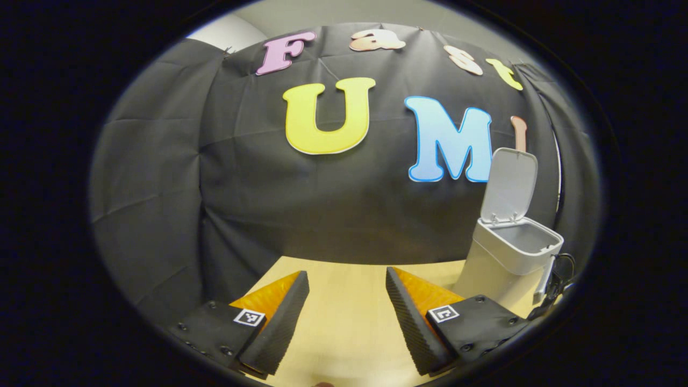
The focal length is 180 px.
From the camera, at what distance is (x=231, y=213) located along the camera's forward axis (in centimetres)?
64.9

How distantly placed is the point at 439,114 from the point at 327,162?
18.53 inches

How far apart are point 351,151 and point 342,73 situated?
15.49 inches

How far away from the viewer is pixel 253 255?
26.70 inches

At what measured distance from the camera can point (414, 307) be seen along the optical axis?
0.075m

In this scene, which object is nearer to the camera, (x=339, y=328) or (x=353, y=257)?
(x=339, y=328)

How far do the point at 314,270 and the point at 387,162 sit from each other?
521 millimetres

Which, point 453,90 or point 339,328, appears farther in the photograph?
point 453,90

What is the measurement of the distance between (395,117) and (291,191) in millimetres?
482

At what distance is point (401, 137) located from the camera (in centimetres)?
53.7

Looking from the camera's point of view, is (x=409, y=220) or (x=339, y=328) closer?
(x=339, y=328)

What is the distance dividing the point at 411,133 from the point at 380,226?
395 mm

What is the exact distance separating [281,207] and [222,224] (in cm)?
37.1

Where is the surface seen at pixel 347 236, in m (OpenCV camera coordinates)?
(0.011, 0.159, 0.616)

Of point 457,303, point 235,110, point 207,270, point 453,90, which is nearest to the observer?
point 457,303

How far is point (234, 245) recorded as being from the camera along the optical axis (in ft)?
2.233

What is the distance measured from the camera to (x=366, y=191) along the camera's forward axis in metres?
0.581

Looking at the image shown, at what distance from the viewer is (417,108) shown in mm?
503

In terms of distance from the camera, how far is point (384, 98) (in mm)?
520

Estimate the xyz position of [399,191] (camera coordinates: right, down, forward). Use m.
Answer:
(0.187, -0.027, 0.567)

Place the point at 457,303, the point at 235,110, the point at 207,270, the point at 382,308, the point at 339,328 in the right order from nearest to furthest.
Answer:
the point at 457,303 → the point at 339,328 → the point at 382,308 → the point at 235,110 → the point at 207,270

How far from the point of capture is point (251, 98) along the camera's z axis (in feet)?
1.842

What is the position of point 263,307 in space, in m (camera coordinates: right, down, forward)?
(-0.049, 0.075, 0.075)
